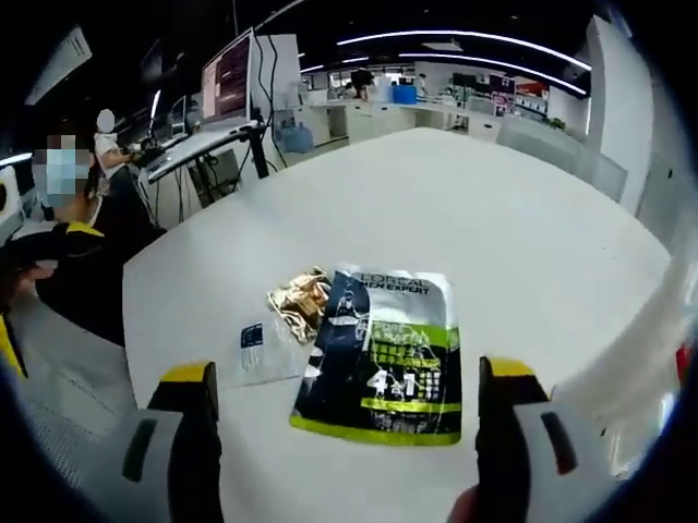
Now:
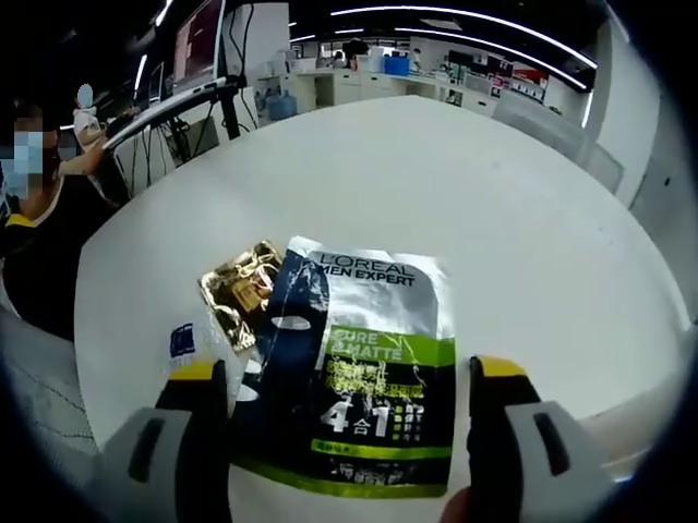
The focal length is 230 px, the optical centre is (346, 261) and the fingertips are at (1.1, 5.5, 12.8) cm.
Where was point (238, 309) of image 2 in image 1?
[300, 314]
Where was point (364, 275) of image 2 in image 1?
[393, 287]
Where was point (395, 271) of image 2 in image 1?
[414, 284]
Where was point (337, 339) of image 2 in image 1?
[377, 329]
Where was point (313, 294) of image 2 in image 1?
[358, 301]
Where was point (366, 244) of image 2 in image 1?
[393, 266]
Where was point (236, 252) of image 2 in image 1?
[294, 274]
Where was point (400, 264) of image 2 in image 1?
[418, 279]
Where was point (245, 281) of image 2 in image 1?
[305, 294]
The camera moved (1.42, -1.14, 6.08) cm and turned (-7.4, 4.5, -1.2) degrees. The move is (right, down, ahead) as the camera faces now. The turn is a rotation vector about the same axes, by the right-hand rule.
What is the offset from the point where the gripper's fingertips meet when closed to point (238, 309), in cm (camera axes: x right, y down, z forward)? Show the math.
Same point in image 1: (300, 314)
Lens distortion: too large to triangulate
Depth by eye: about 13.5 cm
Right of the camera: about -7.0 cm
Down from the camera: about 3.2 cm
Offset = (right, down, depth) - fingertips = (-7.0, 3.2, 13.5) - (1.1, 5.5, 12.8) = (-8.1, -2.3, 0.7) cm
If I closed now, would that point be between the fingertips? no
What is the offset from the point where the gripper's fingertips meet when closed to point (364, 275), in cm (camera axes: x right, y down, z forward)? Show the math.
Same point in image 1: (393, 287)
Lens distortion: small
Corrected for the turn = (393, 287) rotated by (7.4, -4.5, 1.2) degrees = (374, 258)
Parallax in y = 258 - 275 = -17 px
Pixels from centre = 258 - 261 = -3 px
Depth = (focal length * move down - pixels from centre * move ahead) / parallax = (230 * (-1.14) - (-3) * 6.08) / (-17) = (-262.2 - (-18.24)) / (-17) = -243.96 / (-17) = 14.4 cm
Right of the camera = (x - centre x) * depth / focal length = (364 - 346) * 14.4 / 230 = 1.1 cm
Down from the camera = (y - centre y) * depth / focal length = (275 - 261) * 14.4 / 230 = 0.9 cm
Offset = (right, down, depth) - fingertips = (1.1, 0.9, 14.4) - (1.1, 5.5, 12.8) = (0.0, -4.6, 1.6) cm
If I closed now, would that point be between the fingertips? no
